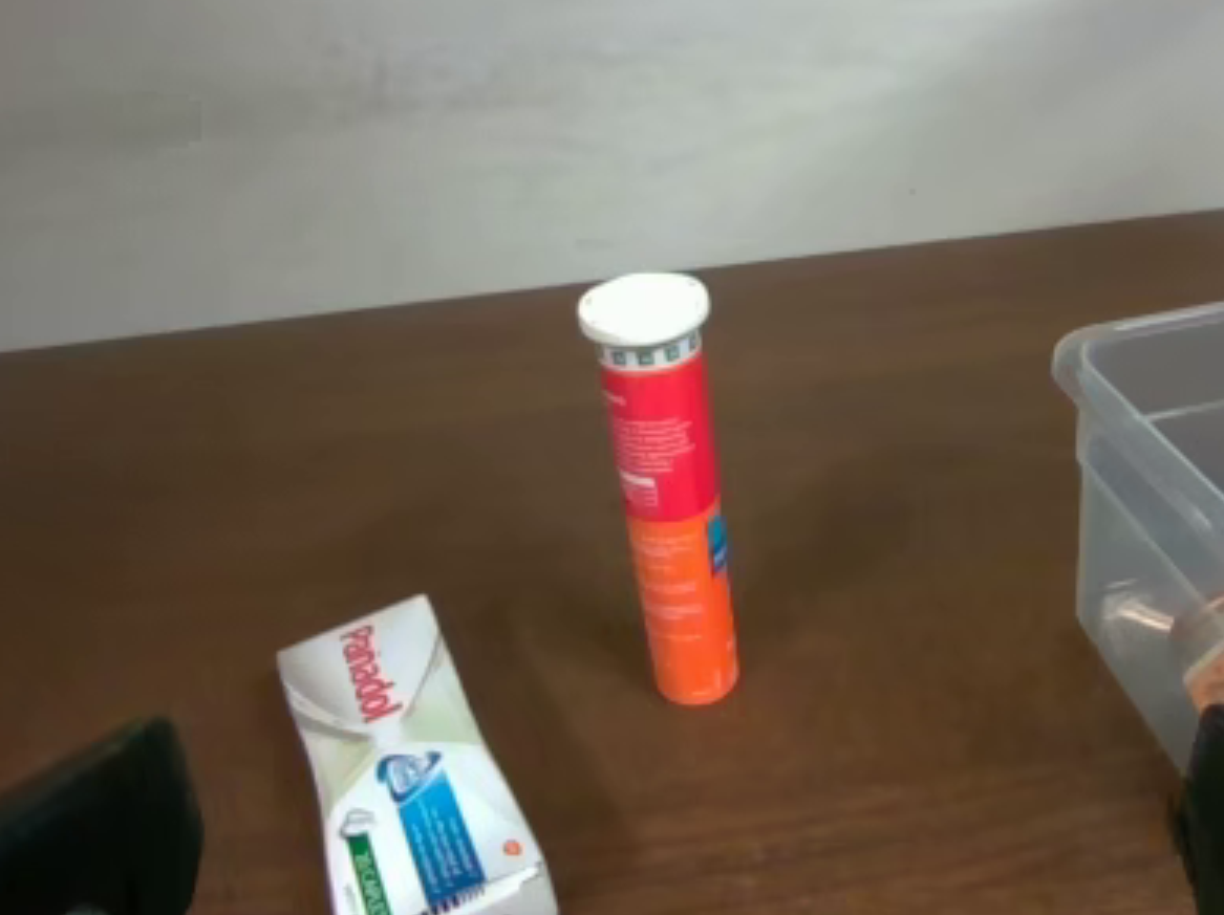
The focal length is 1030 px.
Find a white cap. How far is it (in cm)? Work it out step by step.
Location: (643, 309)
Edges: (580, 311), (706, 311)
Span in pixels = 706 - 580 = 126 px
True span ≈ 3.3 cm
Distance from the camera = focal length × true span / span in pixels = 1030 × 3.3 / 126 = 27.0 cm
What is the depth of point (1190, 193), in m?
0.618
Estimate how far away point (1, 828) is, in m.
0.071
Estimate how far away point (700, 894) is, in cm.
26.6
